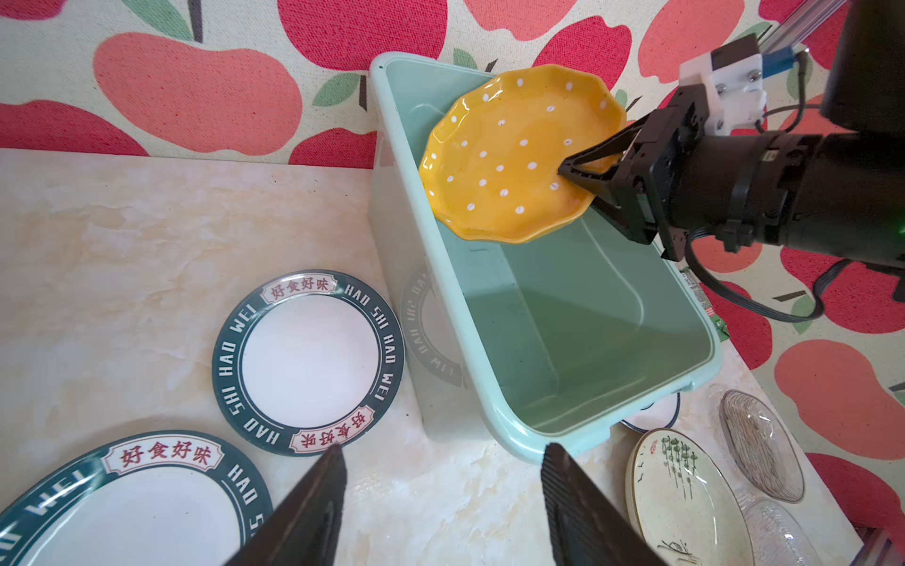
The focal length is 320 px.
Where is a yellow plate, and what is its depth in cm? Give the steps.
Location: (542, 112)
Endpoints: (480, 239), (555, 65)
Apparent size = sqrt((555 - 480)^2 + (239 - 65)^2) = 189 px
Real size ≈ 19.2 cm
Depth = focal length * real size / apparent size = 320 * 19.2 / 189 = 32.5 cm
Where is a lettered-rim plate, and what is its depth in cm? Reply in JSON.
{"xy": [271, 435], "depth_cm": 28.4}
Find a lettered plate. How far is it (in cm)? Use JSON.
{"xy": [309, 352], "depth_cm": 33.7}
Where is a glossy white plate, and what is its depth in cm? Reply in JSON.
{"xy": [686, 517], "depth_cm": 39.7}
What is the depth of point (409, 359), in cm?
36.2
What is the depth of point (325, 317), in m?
0.361
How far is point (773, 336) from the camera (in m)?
0.618
